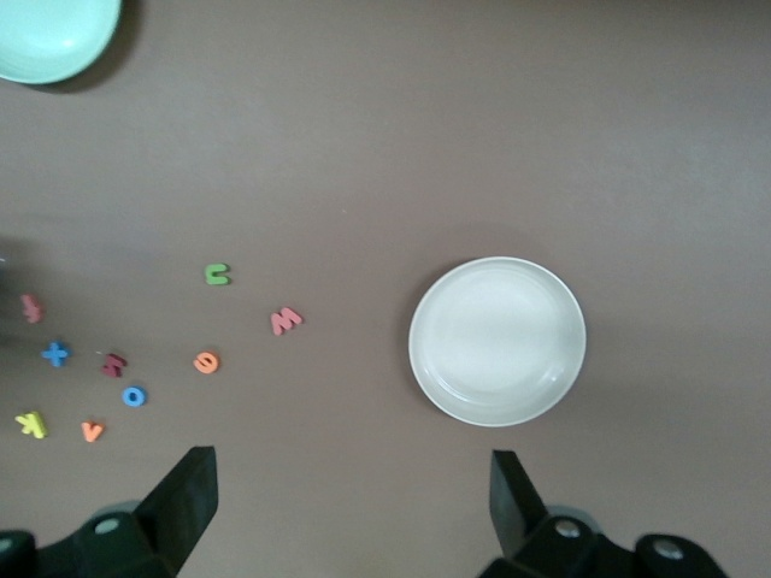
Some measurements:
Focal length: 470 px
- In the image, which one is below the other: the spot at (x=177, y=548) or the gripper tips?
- the spot at (x=177, y=548)
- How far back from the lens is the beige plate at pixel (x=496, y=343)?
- about 54.3 cm
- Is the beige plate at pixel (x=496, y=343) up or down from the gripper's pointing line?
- down
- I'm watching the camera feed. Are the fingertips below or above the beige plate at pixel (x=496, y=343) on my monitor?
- below
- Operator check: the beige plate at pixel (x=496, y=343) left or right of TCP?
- right
